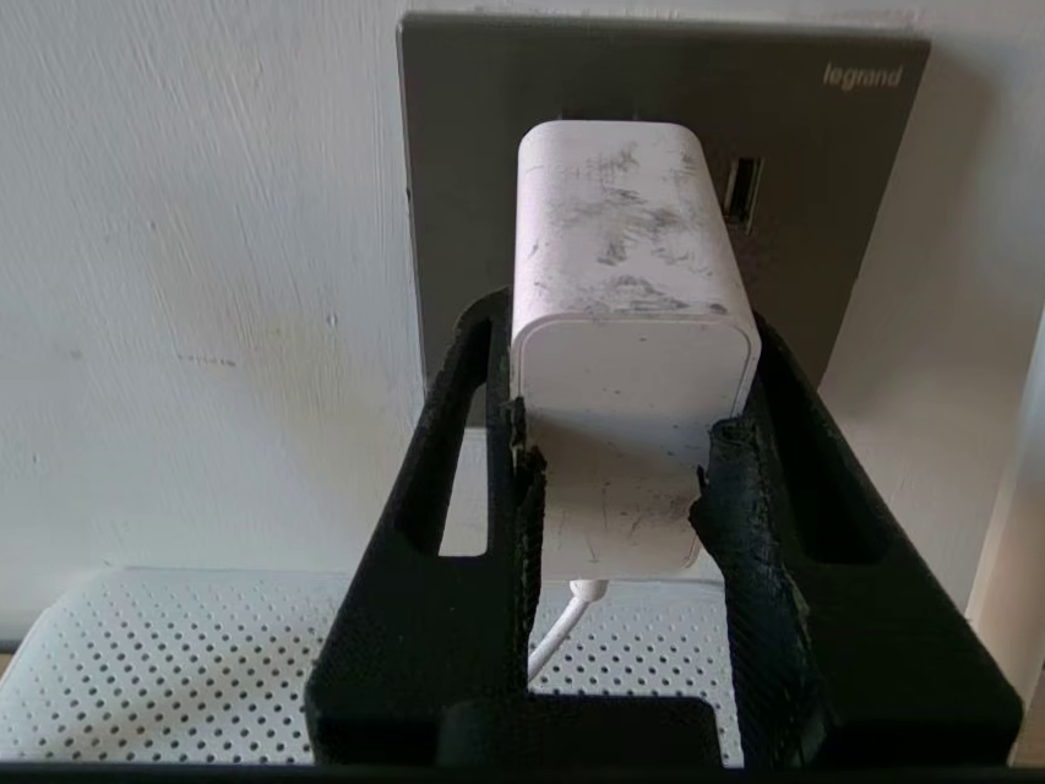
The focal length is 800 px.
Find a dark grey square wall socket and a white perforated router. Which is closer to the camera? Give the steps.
Dark grey square wall socket: at (790, 96), depth ≈ 13.9 cm
White perforated router: at (632, 322), depth ≈ 9.5 cm
Compare the depths: 9.5 < 13.9
Closer: white perforated router
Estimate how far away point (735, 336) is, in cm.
9.7
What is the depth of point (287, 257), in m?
0.164
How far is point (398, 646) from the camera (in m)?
0.072
